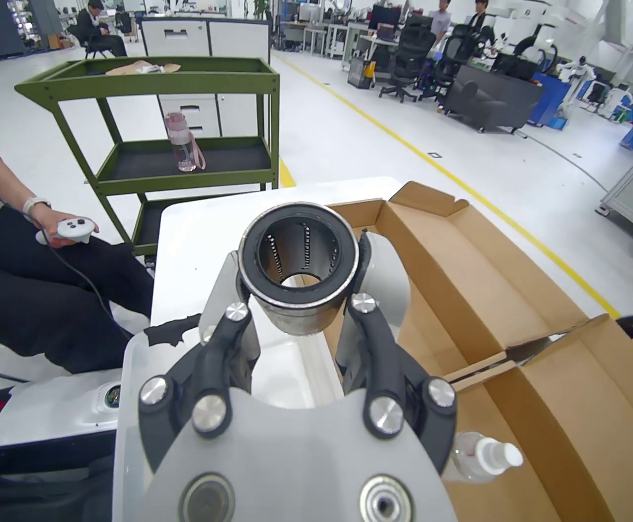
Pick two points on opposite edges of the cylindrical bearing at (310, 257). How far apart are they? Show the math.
Actual span ≈ 5.4 cm
Edges: (256, 298), (351, 228)
Span in pixels = √((351 − 256)² + (298 − 228)²) = 118 px
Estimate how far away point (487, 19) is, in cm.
267.9
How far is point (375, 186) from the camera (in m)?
0.612
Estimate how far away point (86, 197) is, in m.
1.474
